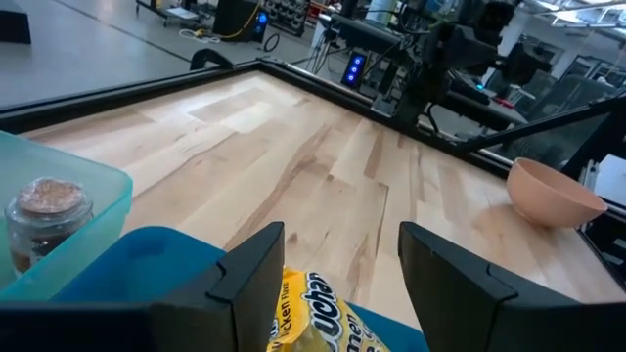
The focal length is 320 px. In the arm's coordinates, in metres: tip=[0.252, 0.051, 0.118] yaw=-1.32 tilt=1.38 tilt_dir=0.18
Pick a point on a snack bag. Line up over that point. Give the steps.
Snack bag: pixel (318, 326)
Going straight down, the gripper lands at: (303, 315)
Error right in the image ≈ 0.008 m
Error up in the image ≈ -0.003 m
Image right, in the arm's axes = (cos(yaw), sin(yaw)) = (cos(-1.32), sin(-1.32)) = (0.248, -0.969)
Image up, in the arm's axes = (-sin(yaw), cos(yaw)) = (0.969, 0.248)
Move = error right * image right + error up * image up = 0.008 * (0.248, -0.969) + (-0.003) * (0.969, 0.248) = (-0.001, -0.008) m
Target = tip + move = (0.252, 0.051) + (-0.001, -0.008) = (0.251, 0.043) m
Distance to move = sqrt((-0.001)^2 + (-0.008)^2) = 0.008 m
Lined up to begin with (within 0.02 m)? 0.008 < 0.02, so yes
